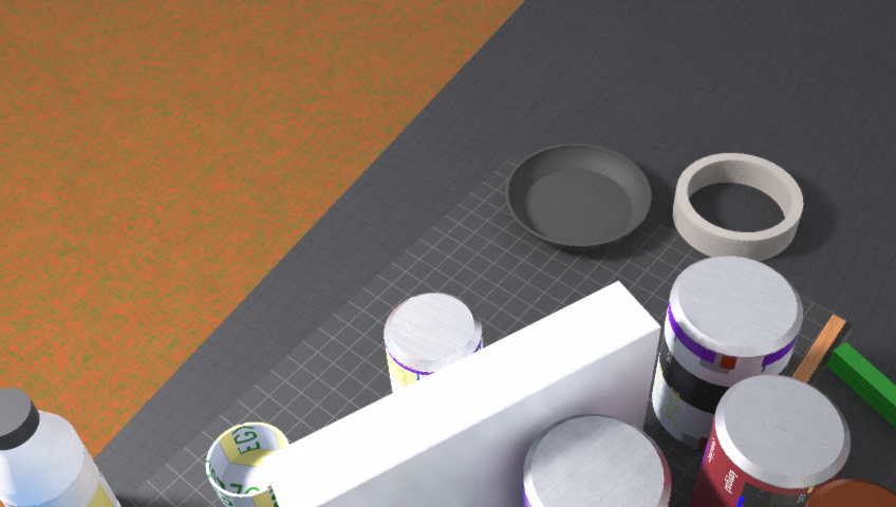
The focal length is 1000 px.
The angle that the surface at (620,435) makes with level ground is 0°.
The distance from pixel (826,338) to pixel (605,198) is 19 centimetres.
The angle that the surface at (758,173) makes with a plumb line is 0°.
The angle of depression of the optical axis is 48°.
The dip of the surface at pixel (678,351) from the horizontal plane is 90°.
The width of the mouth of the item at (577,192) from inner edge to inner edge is 11 centimetres.
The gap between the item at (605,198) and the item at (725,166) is 2 centimetres.
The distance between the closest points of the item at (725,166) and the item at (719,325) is 9 centimetres.
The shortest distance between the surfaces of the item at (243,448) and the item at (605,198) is 24 centimetres.
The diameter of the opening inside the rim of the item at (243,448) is 5 centimetres.
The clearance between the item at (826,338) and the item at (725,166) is 6 centimetres.
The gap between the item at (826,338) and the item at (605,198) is 15 centimetres.
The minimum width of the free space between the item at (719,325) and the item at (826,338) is 2 centimetres.
